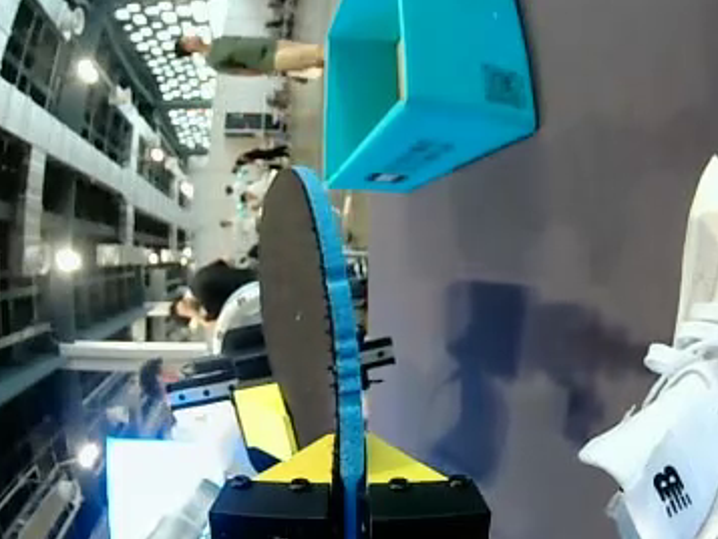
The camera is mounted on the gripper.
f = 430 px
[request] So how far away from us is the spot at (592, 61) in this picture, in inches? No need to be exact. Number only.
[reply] 11
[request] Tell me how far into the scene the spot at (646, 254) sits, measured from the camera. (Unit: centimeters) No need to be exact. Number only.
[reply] 26
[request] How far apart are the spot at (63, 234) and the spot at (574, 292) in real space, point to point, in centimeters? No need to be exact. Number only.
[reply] 705
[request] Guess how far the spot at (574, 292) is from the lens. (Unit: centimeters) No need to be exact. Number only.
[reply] 33
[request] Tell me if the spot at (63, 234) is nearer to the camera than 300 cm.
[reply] no
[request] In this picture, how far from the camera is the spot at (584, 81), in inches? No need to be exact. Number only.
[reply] 12
